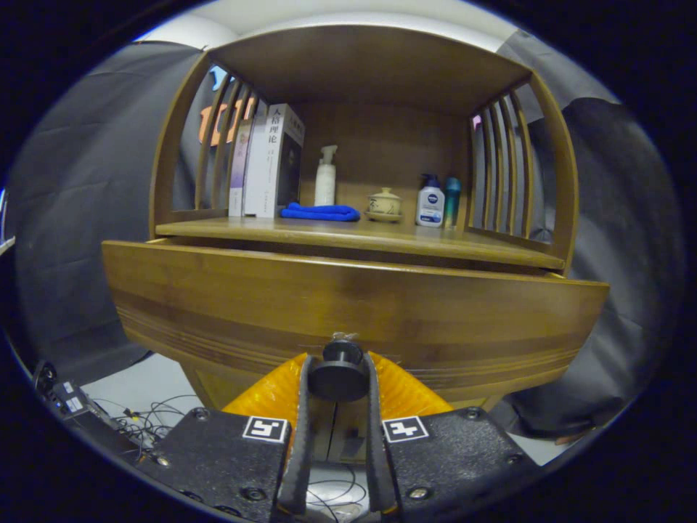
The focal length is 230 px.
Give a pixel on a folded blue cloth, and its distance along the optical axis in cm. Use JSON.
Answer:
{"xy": [319, 213], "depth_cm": 40.3}

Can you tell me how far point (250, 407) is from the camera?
0.239 ft

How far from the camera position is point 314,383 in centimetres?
10.9

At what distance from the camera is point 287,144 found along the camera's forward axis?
1.310ft

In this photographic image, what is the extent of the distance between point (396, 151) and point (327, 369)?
0.54 metres

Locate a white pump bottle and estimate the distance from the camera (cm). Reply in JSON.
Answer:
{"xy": [325, 178], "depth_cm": 47.7}

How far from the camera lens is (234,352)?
0.16 meters

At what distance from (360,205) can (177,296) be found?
1.490ft

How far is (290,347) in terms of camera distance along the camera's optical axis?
0.15 metres

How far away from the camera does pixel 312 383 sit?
0.359 ft

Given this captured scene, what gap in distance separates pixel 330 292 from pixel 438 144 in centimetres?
53.8

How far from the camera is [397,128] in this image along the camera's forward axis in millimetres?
474

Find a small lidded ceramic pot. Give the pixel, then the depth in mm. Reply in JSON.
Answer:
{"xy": [384, 205], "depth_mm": 455}

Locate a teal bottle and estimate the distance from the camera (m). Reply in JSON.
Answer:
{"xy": [451, 202], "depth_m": 0.489}

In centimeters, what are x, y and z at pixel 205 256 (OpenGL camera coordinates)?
(-10.1, 0.5, -14.3)

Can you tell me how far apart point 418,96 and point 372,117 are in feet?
0.45

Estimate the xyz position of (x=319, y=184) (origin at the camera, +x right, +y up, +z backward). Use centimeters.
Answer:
(-6.2, 19.4, -48.2)

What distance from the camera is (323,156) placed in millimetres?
481

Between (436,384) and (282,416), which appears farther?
(436,384)

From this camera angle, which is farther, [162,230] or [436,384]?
[162,230]

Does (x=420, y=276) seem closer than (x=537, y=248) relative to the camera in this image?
Yes

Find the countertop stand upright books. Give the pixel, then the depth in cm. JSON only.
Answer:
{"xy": [266, 163], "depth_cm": 37.5}
